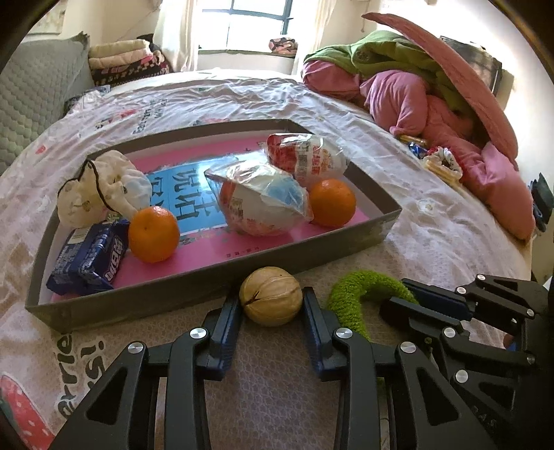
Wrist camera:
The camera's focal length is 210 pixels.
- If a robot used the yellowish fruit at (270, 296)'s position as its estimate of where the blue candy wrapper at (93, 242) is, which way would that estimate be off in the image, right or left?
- right
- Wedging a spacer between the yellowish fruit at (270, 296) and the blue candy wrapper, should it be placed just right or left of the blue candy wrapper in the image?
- right
